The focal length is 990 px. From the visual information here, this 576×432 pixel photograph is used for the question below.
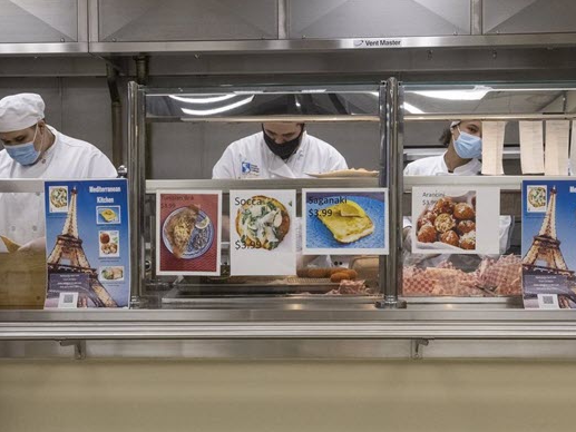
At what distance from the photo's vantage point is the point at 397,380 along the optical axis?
2872 millimetres

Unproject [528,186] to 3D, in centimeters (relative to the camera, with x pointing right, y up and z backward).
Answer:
(67, 8, -283)

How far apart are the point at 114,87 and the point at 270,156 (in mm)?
2062

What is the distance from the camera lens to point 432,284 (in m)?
2.93

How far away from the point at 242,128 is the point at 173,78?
234cm

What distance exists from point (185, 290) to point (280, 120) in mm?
586

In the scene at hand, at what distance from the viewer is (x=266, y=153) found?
12.3 feet

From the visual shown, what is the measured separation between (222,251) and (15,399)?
0.75 meters

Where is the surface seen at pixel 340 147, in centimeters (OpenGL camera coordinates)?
(23, 31, -446)

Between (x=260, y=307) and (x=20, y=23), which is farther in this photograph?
(x=20, y=23)

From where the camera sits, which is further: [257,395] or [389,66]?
[389,66]

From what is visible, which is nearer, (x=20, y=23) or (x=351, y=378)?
(x=351, y=378)

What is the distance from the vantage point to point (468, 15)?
498 centimetres

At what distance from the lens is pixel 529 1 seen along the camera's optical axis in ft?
16.3

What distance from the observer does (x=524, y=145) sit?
2.85 metres

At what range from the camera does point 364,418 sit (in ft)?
9.46

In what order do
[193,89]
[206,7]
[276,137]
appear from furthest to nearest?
[206,7] > [276,137] > [193,89]

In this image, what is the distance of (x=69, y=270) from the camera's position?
283 centimetres

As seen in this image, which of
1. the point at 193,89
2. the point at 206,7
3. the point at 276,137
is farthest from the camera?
the point at 206,7

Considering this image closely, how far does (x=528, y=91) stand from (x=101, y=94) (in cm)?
335

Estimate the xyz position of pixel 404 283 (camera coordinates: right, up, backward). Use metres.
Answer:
(0.34, -0.20, -2.92)

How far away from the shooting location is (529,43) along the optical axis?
16.4 feet

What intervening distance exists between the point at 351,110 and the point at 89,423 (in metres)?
1.18
